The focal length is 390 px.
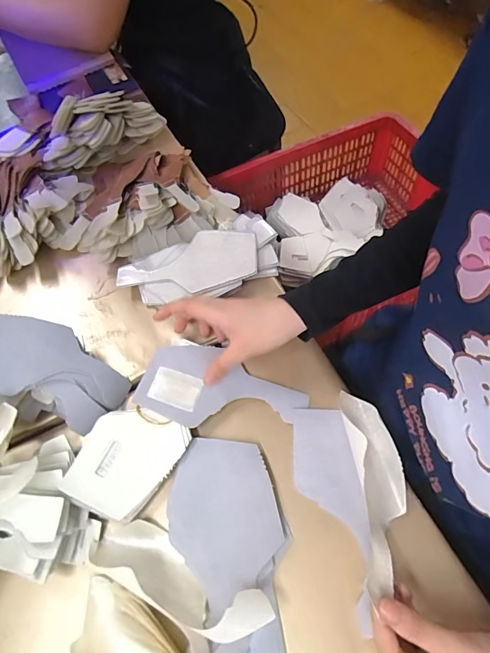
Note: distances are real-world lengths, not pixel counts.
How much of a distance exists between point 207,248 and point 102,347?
0.593 ft

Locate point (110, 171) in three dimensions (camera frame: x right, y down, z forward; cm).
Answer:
(-22.2, -25.6, 61.4)

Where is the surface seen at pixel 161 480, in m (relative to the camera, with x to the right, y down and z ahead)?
(-0.083, 0.149, 0.397)

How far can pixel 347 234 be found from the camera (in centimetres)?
87.8

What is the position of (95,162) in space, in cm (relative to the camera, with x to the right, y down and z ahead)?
(-25.2, -27.7, 62.5)

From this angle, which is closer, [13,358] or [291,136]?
[13,358]

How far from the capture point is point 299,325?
15.69 inches

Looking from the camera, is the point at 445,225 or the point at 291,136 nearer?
the point at 445,225

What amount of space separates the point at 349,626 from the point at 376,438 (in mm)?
152

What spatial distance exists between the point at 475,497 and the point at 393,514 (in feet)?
0.363

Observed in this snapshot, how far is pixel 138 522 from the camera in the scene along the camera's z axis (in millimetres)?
386

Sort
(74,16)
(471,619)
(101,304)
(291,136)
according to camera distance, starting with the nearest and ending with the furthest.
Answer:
(471,619) < (101,304) < (74,16) < (291,136)

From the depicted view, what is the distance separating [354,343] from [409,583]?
0.889 feet

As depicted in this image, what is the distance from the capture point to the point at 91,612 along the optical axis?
358mm

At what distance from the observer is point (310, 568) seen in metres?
0.375

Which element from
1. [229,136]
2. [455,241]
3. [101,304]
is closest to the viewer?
[455,241]

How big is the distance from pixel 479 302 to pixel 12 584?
45.5 cm

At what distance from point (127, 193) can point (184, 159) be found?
0.404 feet

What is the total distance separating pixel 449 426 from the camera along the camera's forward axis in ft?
1.030

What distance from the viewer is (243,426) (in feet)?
1.414

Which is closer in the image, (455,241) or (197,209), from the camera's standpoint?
(455,241)

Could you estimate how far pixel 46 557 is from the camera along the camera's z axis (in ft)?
1.136

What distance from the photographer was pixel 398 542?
38.0 cm
